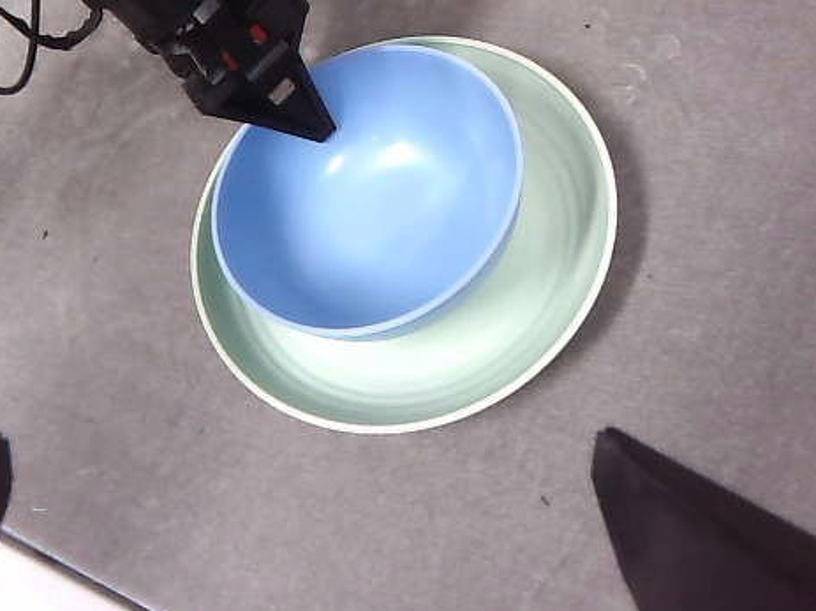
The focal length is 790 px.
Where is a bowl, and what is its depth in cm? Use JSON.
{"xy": [367, 189], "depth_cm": 39.2}
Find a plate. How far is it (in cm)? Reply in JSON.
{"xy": [534, 303], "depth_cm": 34.6}
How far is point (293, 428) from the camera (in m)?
0.369
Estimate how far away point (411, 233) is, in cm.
37.5
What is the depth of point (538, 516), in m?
0.319
